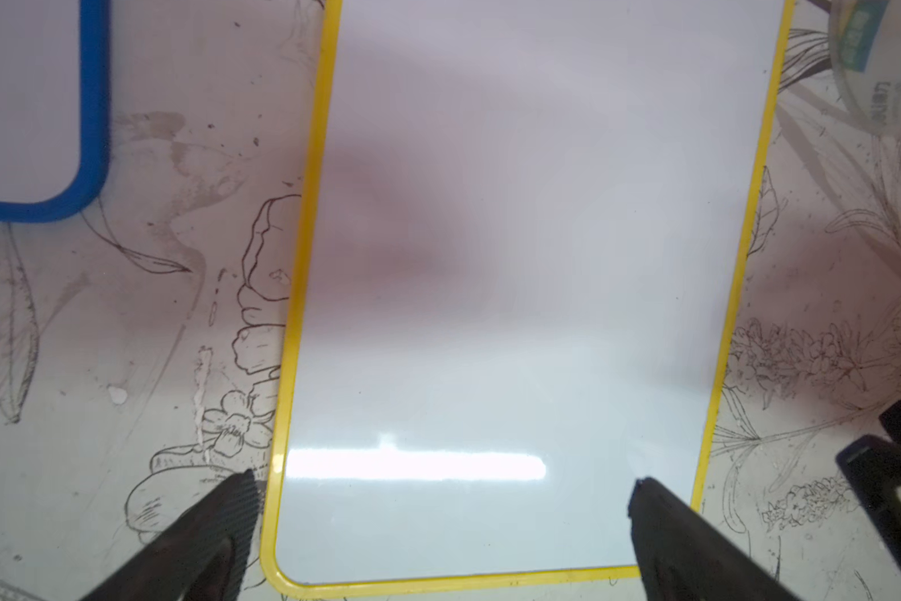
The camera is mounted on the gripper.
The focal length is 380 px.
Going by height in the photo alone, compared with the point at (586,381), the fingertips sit lower.
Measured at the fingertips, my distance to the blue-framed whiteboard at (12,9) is 18.7 centimetres.
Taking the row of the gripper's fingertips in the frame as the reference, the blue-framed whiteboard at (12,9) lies above it.
